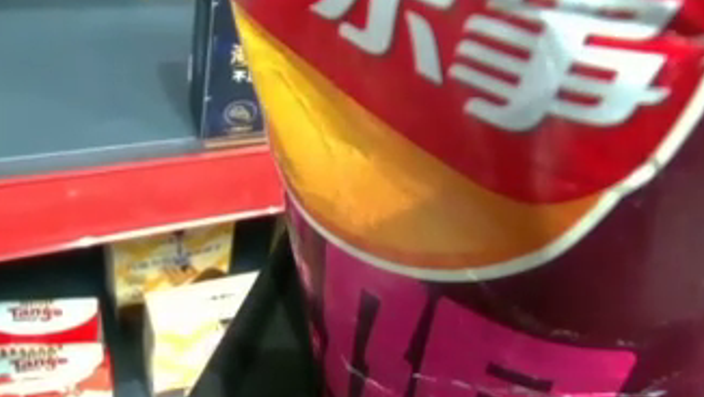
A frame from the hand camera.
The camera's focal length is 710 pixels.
In this image, the depth of the surface at (139, 57) is roughly 42 cm.
From the viewpoint of this photo, the surface at (87, 139) is 37 cm away.
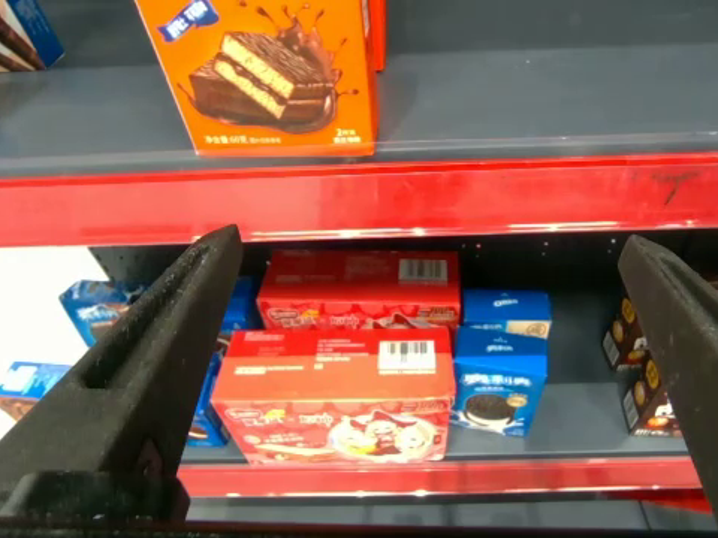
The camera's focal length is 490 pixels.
In this image, the depth of the surface at (524, 510) is roughly 85 cm.
From the viewpoint of this photo, the surface at (551, 135) is 27 cm away.
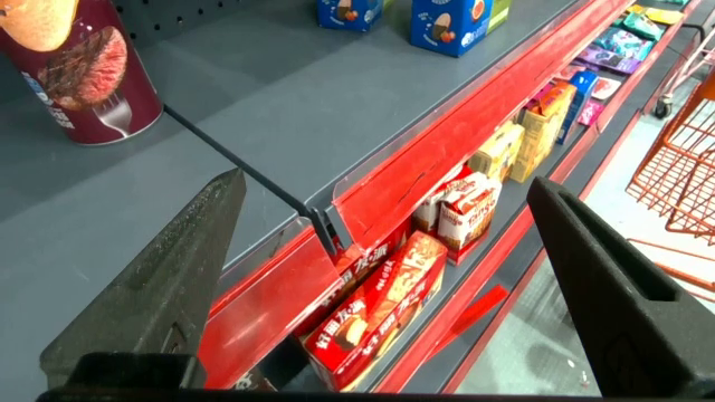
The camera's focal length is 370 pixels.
In this image, the depth of the surface at (473, 220) is roughly 60 cm.
From the viewpoint of this photo, the surface at (572, 45) is 38 cm away.
